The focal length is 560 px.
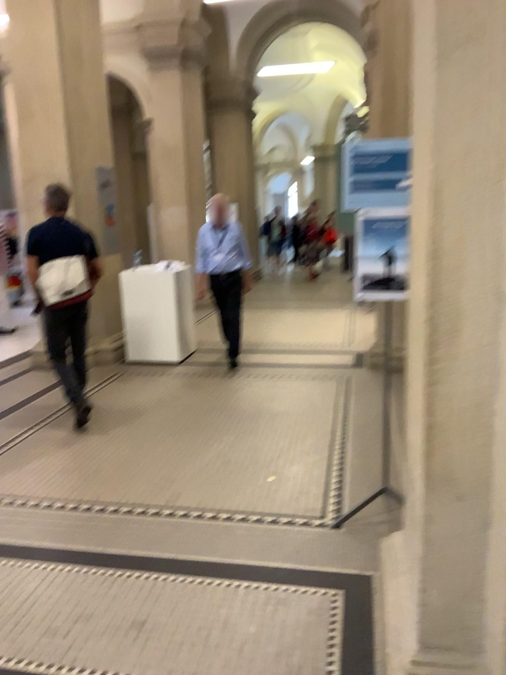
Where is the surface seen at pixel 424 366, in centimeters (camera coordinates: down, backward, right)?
(8, -153, 46)

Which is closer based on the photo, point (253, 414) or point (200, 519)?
point (200, 519)

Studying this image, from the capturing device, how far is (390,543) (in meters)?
2.13

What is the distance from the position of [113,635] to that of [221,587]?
46cm

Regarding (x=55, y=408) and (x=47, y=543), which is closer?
(x=47, y=543)

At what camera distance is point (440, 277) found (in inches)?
55.3

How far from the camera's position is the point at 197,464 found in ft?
11.5

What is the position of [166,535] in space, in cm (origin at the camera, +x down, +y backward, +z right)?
(96, -270, -42)

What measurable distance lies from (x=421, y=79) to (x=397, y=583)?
152cm

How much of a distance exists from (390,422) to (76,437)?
2.23 meters

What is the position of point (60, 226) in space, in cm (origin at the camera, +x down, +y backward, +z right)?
(-80, -413, -142)

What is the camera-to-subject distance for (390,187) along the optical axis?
2551 millimetres

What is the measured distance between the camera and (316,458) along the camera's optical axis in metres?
3.52

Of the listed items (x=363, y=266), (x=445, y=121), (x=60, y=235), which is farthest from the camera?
(x=60, y=235)

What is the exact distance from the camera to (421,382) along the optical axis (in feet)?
5.10

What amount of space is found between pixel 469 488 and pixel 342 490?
1666mm

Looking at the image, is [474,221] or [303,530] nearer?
[474,221]

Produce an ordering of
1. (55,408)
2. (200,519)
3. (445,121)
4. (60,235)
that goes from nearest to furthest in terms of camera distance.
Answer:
(445,121)
(200,519)
(60,235)
(55,408)

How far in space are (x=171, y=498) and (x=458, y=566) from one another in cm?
186

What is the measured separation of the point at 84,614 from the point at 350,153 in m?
2.24

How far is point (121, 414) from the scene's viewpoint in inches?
176

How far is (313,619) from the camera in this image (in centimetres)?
212

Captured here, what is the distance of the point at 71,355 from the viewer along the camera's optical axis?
13.9 feet
